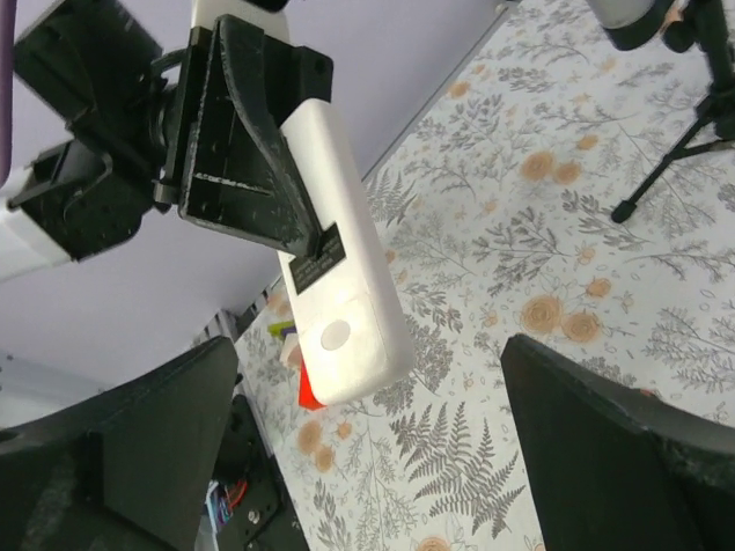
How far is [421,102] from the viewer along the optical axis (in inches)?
31.38

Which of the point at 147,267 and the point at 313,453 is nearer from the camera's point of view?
the point at 313,453

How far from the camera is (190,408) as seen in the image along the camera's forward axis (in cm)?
11.2

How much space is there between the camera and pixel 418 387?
0.516m

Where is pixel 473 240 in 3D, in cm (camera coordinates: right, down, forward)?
(11.9, -3.9, 56.1)

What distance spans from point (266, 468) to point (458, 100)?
0.551m

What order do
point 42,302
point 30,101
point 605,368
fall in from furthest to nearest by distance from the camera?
point 42,302, point 30,101, point 605,368

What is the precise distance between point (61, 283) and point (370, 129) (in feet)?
1.742

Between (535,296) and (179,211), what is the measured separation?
1.127 feet

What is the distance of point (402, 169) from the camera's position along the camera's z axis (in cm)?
71.4

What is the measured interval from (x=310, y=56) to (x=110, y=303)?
2.169 ft

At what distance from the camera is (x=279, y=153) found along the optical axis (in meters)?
0.226

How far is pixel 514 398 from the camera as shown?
0.136 metres

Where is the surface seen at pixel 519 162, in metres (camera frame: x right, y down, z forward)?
(0.173, -0.129, 0.572)

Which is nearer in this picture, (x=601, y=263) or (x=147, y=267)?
(x=601, y=263)

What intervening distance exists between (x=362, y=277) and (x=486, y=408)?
306mm

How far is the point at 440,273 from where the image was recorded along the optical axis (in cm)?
57.2

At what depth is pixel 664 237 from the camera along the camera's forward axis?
1.377 ft

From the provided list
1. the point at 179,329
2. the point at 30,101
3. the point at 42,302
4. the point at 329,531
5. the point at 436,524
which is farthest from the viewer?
the point at 179,329

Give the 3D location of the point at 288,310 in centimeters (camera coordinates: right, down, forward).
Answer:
(-11.5, 5.2, 73.6)

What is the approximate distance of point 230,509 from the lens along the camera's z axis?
60.8 centimetres

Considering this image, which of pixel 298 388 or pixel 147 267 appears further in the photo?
pixel 147 267

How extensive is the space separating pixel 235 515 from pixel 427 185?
476mm
